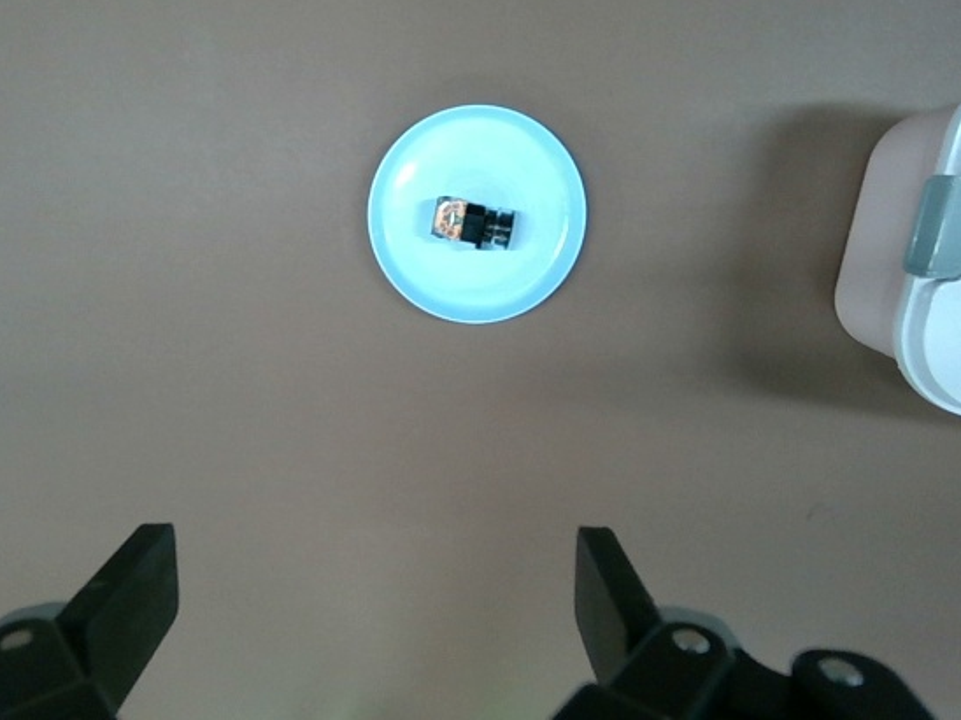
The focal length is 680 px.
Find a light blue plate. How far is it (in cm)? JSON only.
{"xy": [493, 158], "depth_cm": 58.3}
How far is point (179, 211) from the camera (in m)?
0.617
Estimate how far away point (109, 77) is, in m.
0.602
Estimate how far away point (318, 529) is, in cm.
65.8
